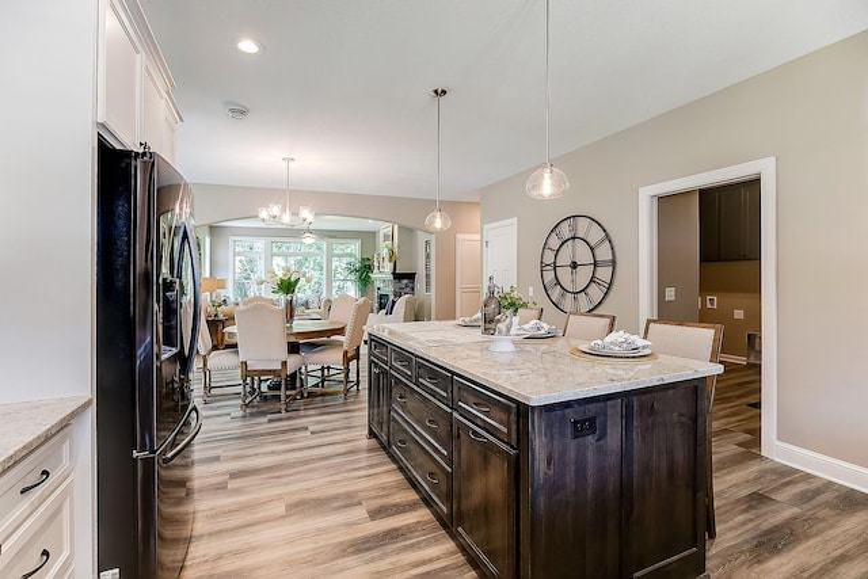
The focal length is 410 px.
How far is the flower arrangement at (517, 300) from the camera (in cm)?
224.6
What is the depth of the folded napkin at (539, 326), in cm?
270.5
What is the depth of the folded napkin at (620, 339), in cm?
200.4
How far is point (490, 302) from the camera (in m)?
2.471
